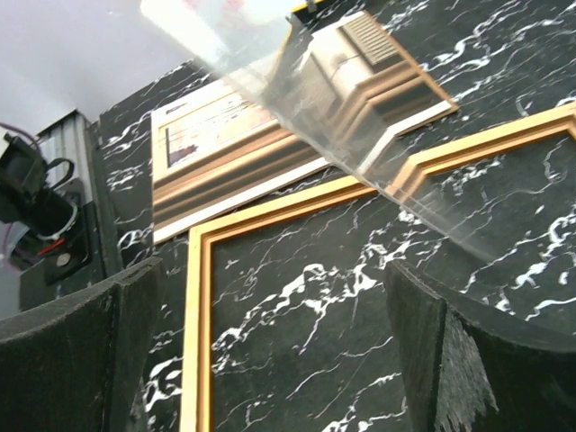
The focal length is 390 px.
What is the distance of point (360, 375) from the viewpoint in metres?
0.321

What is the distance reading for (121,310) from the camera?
10.9cm

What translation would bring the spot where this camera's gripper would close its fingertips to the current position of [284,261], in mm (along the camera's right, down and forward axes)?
(3, 29, 265)

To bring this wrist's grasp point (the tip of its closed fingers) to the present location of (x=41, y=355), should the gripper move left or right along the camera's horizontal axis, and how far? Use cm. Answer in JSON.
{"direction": "left", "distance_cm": 4.2}

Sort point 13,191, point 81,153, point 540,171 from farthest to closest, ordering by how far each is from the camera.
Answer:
1. point 81,153
2. point 13,191
3. point 540,171

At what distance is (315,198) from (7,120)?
0.682 meters

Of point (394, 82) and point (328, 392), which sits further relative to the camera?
point (394, 82)

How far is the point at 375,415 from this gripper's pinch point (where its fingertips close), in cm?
21.6

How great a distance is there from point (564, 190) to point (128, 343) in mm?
389

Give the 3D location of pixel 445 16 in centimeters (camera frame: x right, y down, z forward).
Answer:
(23.1, -29.2, 56.7)

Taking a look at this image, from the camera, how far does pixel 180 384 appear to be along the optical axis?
37.2 centimetres

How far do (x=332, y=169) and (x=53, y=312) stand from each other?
1.312 ft

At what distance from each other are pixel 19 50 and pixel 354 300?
0.737 meters

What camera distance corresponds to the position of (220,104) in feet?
2.060

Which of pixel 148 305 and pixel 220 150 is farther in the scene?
pixel 220 150

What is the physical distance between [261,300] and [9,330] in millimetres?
325

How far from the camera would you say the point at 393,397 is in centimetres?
30.3

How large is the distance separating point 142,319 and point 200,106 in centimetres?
57.1

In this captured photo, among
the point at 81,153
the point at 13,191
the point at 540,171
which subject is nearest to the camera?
the point at 540,171

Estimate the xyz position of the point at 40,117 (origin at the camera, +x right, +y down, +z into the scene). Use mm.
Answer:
(-493, -196, 778)

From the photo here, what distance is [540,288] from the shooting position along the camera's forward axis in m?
0.311

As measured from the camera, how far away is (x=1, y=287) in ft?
1.830

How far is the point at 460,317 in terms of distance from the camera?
3.34 inches

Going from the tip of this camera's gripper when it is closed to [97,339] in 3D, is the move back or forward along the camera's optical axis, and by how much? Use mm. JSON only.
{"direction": "back", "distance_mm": 53}

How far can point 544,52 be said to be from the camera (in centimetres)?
46.0

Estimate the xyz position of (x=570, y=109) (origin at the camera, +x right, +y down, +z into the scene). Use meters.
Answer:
(0.278, -0.105, 0.377)

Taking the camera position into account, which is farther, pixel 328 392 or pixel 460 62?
pixel 460 62
